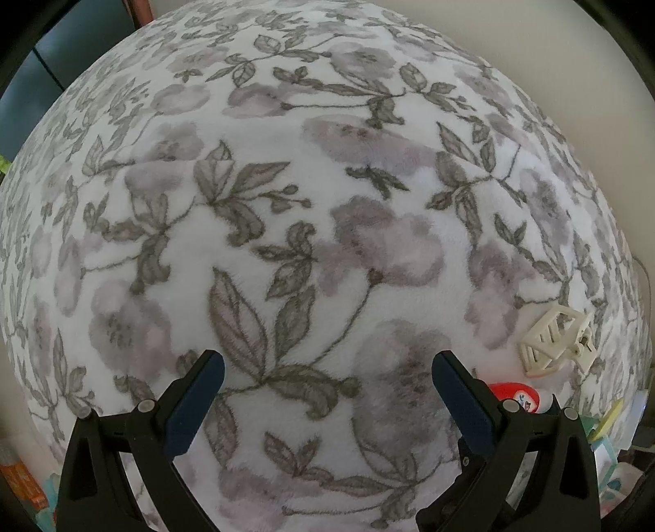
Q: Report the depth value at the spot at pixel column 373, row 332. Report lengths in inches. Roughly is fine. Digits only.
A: 5
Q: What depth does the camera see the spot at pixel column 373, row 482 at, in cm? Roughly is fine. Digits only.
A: 11
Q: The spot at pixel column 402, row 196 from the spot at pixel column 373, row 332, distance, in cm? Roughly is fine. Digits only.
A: 8
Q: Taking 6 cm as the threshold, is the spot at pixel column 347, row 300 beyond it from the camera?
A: yes
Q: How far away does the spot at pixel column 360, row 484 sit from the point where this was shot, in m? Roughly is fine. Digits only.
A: 0.11
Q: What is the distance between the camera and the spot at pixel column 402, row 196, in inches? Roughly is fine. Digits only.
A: 5
